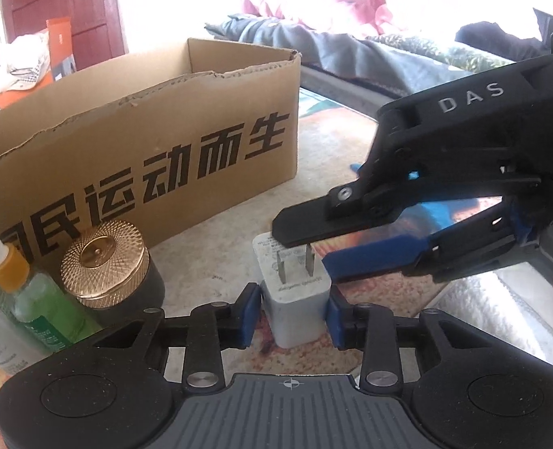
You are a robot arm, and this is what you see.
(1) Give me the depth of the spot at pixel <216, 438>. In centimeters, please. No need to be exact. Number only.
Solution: 4
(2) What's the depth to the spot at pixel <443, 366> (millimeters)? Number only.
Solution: 60
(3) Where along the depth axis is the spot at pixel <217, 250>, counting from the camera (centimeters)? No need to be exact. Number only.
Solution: 20
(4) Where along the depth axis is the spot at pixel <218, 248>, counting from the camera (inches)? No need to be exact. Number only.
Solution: 8
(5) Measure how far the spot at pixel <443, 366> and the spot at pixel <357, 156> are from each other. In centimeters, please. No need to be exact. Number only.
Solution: 25
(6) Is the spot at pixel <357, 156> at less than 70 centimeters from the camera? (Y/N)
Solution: Y
